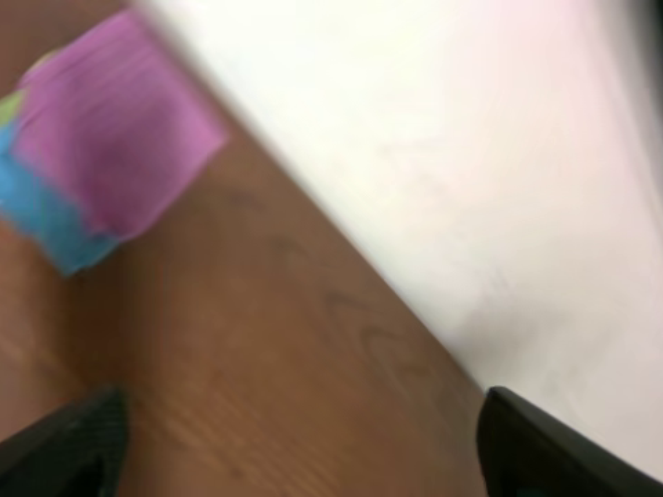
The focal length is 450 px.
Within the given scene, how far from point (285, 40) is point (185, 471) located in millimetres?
446

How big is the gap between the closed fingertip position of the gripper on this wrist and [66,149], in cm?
28.4

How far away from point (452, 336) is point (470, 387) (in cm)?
16.4

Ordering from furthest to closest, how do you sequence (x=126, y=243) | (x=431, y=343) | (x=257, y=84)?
(x=431, y=343), (x=257, y=84), (x=126, y=243)

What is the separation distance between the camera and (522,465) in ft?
0.263

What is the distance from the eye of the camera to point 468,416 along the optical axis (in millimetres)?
885

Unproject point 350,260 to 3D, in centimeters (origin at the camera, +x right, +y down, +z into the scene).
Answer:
(2.6, 1.7, 67.4)

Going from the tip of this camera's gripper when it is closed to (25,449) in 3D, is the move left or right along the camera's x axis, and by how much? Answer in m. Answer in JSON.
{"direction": "left", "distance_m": 0.036}

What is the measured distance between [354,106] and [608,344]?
531 mm

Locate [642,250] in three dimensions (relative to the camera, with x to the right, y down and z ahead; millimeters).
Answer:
(366, 2, 553)

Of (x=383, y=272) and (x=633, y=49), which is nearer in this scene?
(x=633, y=49)

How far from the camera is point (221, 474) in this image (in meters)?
0.449

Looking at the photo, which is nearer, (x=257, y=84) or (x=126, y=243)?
(x=126, y=243)

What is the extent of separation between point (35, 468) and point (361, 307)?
62.4 centimetres

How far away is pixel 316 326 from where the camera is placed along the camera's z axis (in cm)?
59.7

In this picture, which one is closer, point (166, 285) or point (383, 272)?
point (166, 285)

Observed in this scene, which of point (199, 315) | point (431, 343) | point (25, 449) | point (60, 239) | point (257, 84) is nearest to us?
point (25, 449)

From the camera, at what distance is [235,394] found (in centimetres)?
47.9

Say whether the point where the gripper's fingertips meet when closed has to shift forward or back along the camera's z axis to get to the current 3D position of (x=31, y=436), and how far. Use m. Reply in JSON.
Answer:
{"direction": "back", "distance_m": 0.029}

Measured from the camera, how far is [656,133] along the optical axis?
1.524 ft

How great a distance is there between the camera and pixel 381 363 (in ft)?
2.273

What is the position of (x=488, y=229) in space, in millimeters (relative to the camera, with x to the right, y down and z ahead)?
(201, -24, 596)

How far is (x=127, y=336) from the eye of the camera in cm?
39.8

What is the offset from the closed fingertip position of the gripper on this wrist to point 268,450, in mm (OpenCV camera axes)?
(-63, 194, 405)

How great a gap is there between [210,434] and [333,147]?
0.358m

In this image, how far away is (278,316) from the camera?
547 mm

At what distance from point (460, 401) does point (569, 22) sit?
2.228ft
